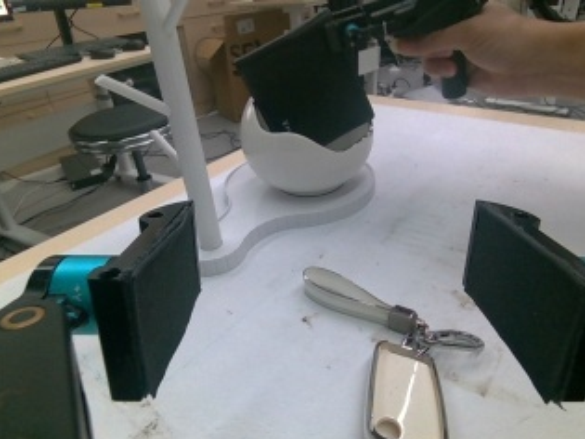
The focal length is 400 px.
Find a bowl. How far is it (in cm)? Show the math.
Position in the image: (303, 159)
Opposite edges: (242, 140), (362, 166)
Size in pixels = √((362 − 242)² + (166 − 140)²) = 123 px
Actual size ≈ 11.8 cm
Depth = focal length × actual size ÷ size in pixels = 400 × 11.8 ÷ 123 = 38.4 cm
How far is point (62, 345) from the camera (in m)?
0.058
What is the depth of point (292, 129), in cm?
36.3
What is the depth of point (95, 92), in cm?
184.9
